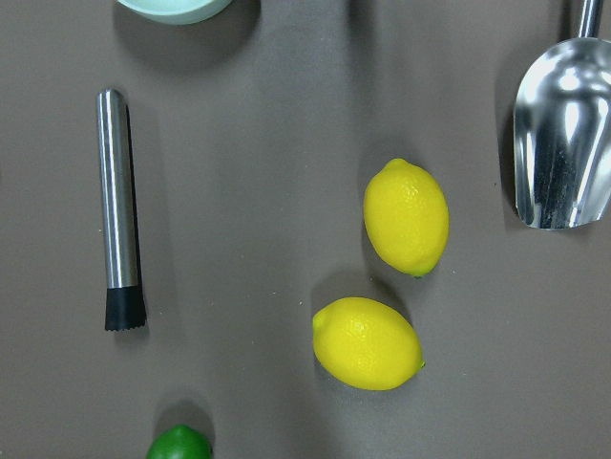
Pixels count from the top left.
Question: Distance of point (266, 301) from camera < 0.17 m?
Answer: nope

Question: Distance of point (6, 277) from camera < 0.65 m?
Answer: yep

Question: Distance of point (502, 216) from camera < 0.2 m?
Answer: nope

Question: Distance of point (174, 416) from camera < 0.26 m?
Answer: nope

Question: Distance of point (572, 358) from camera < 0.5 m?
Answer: yep

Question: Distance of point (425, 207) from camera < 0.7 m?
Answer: yep

